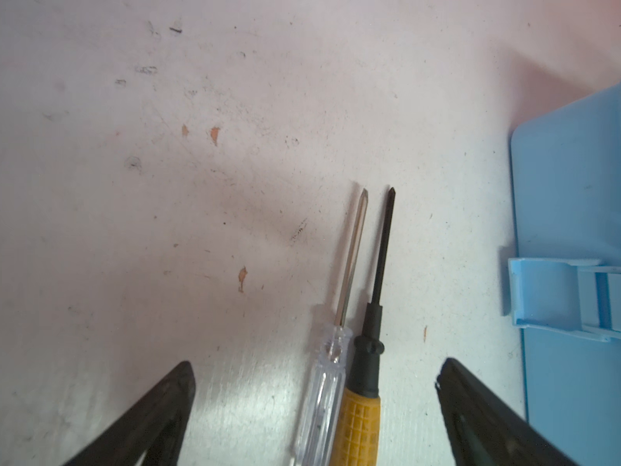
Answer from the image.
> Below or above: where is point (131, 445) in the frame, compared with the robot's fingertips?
Below.
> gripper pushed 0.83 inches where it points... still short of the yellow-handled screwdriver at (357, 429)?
No.
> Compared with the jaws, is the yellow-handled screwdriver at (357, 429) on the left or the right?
Right.
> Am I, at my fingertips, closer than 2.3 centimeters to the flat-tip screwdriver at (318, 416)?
No.
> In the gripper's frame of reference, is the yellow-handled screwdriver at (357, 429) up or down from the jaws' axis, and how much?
Down 1.9 inches.
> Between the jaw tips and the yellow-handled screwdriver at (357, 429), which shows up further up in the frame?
The jaw tips.
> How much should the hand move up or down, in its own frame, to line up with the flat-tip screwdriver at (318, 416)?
Down 1.9 inches.
